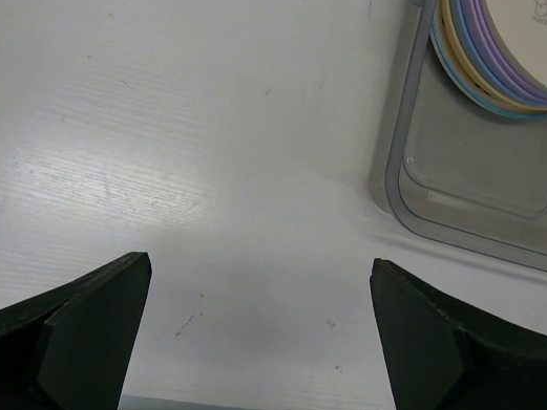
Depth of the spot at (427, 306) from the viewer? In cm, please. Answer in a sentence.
The image puts the spot at (427, 306) at a depth of 9.4 cm.
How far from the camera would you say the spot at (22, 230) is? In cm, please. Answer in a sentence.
The z-distance from the camera to the spot at (22, 230) is 31.0 cm.
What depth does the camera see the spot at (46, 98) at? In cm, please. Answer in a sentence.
The spot at (46, 98) has a depth from the camera of 31.9 cm.
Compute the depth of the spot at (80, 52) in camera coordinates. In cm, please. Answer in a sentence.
Relative to the camera, the spot at (80, 52) sits at a depth of 32.7 cm.
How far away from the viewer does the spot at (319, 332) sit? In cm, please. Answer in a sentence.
Measured from the camera, the spot at (319, 332) is 36.3 cm away.
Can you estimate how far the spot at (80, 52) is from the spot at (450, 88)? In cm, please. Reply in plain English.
Straight-line distance, the spot at (450, 88) to the spot at (80, 52): 33.9 cm.
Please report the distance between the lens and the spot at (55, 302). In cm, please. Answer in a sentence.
The spot at (55, 302) has a depth from the camera of 9.5 cm.
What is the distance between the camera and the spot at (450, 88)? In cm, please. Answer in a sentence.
The camera is separated from the spot at (450, 88) by 41.1 cm.
